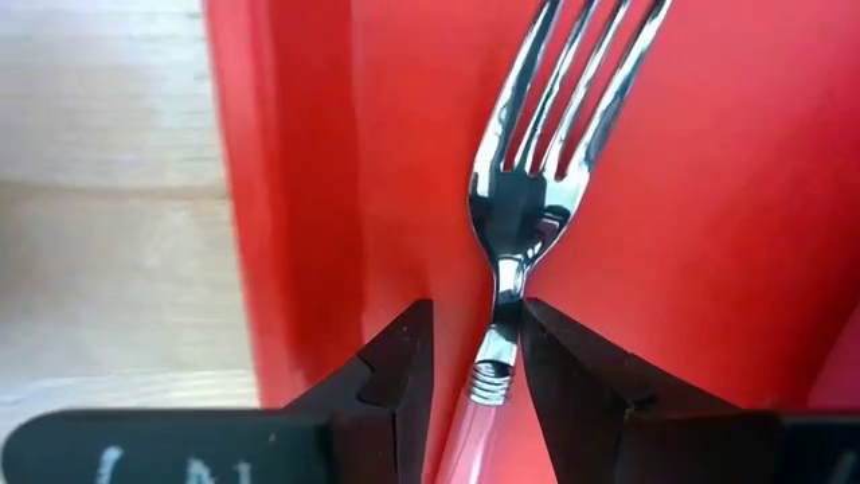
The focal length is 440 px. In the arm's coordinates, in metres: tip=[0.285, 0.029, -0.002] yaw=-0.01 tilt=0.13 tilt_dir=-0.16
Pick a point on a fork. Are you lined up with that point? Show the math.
Fork: at (518, 221)
Going straight down, the gripper lands at: (470, 313)
Offset right in the picture ~ 0.010 m
Offset up in the picture ~ 0.026 m
Picture right, in the arm's axes = (cos(yaw), sin(yaw)) = (cos(-0.01), sin(-0.01)) = (1.000, -0.010)
Picture up, in the arm's axes = (-sin(yaw), cos(yaw)) = (0.010, 1.000)
Move = offset right * picture right + offset up * picture up = 0.010 * (1.000, -0.010) + 0.026 * (0.010, 1.000) = (0.010, 0.026) m
Target = tip + move = (0.285, 0.029) + (0.010, 0.026) = (0.295, 0.055) m
Distance to move = sqrt(0.010**2 + 0.026**2) = 0.028 m
Lined up (within 0.02 m)? 0.028 >= 0.02, so no
